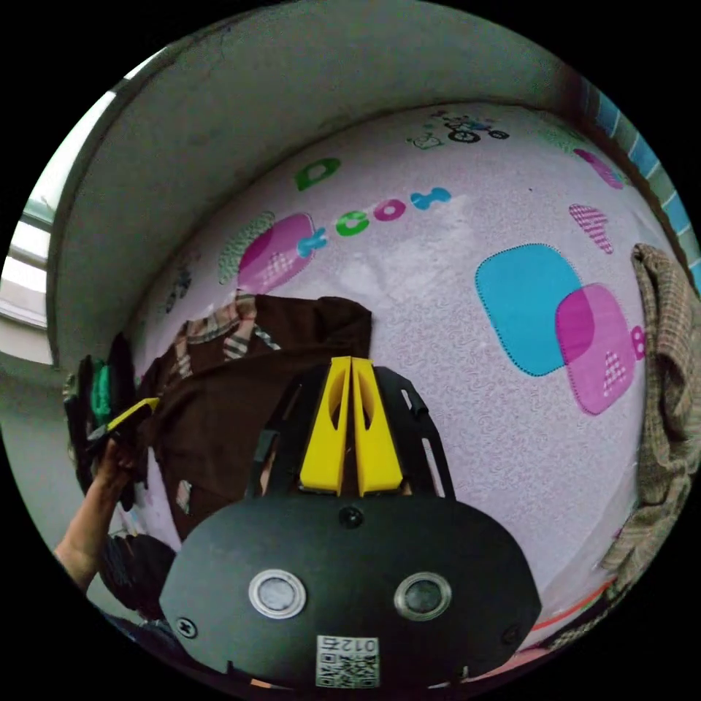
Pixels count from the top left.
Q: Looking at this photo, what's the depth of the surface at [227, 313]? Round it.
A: approximately 27 cm
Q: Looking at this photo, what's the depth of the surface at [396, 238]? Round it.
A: approximately 20 cm
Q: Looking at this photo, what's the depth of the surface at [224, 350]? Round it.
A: approximately 26 cm
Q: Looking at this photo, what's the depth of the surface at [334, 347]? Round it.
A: approximately 20 cm
